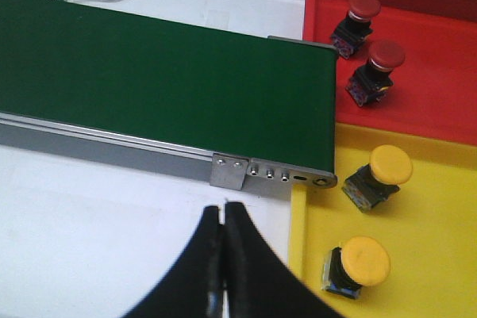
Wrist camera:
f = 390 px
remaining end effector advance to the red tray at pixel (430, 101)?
Close to 36.7cm.

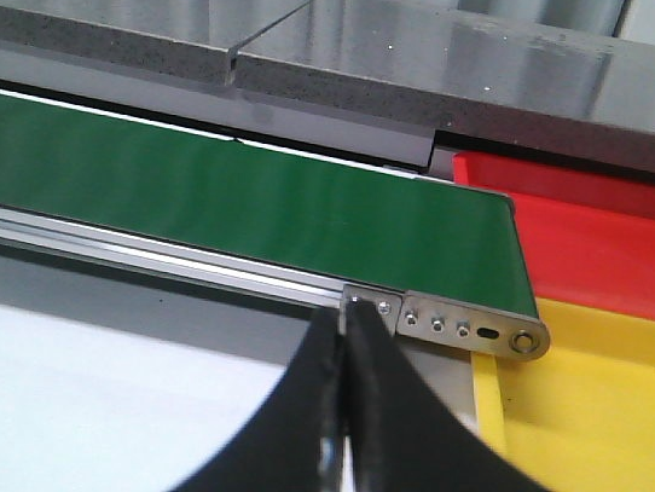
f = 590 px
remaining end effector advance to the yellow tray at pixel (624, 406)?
Close to 20.2cm.

